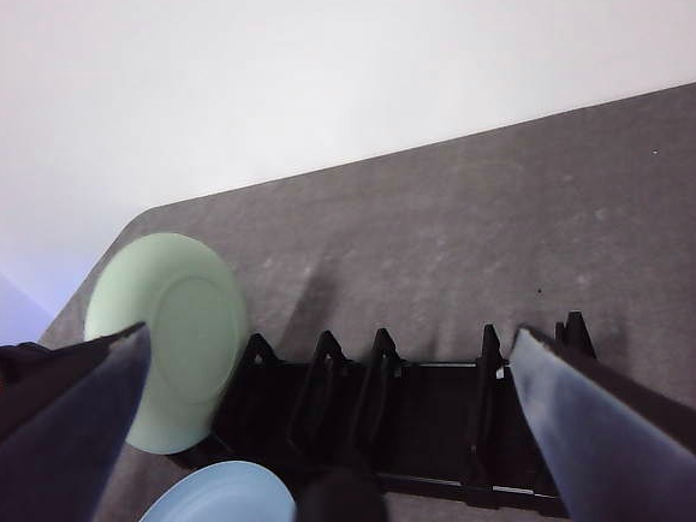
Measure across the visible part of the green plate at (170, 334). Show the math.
Real size ≈ 18.4 cm
Edge pixels: (132, 240), (210, 429)
Size in pixels = √((210 - 132)² + (429 - 240)²) = 204 px
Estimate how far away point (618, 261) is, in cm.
50.3
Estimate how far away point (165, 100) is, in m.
0.88
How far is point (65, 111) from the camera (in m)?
0.96
